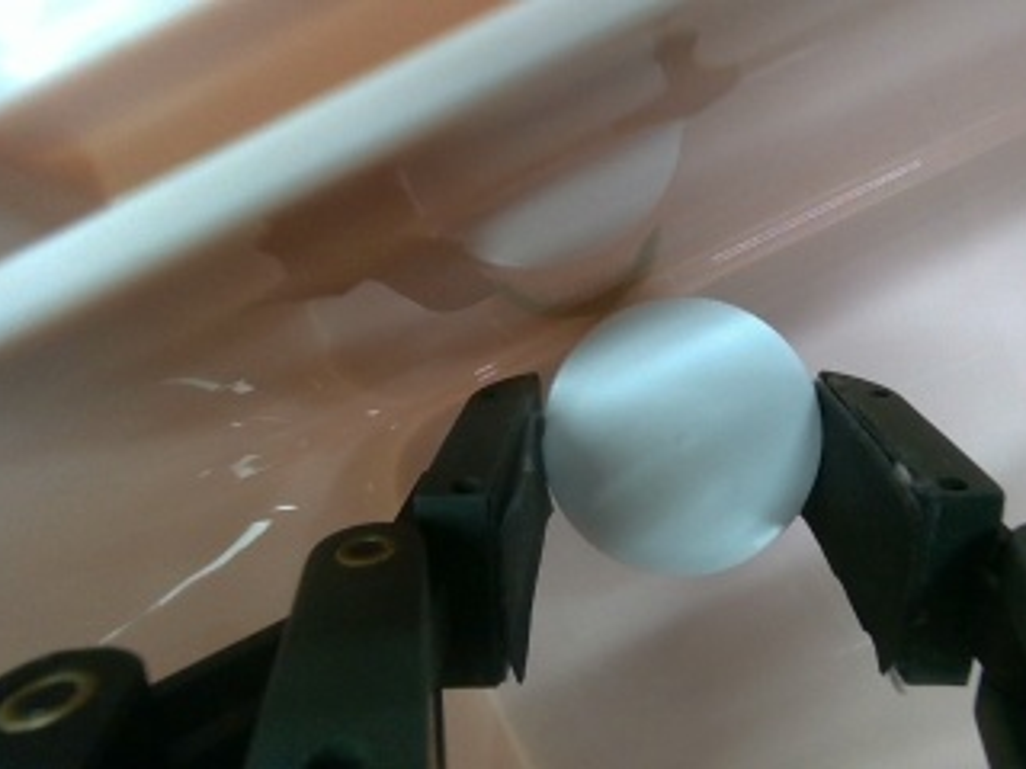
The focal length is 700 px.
**Would a 3 inches slot accommodate the pale white ball at <681, 443> widthwise?**
yep

